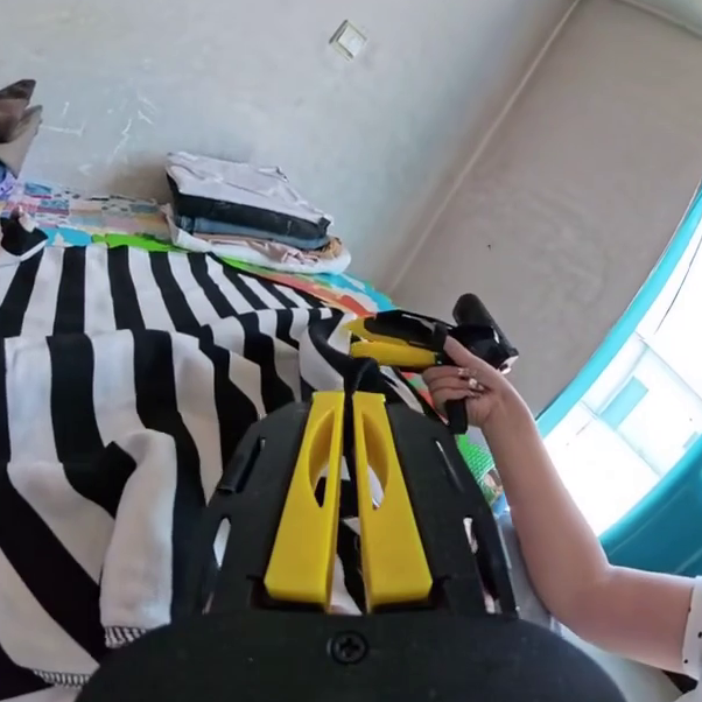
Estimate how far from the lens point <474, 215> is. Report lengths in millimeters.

1759

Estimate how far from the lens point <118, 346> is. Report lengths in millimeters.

239

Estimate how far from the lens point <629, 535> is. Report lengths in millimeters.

1272

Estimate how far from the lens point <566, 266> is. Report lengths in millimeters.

1478

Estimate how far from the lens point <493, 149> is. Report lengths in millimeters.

1650

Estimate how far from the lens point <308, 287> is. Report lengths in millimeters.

781

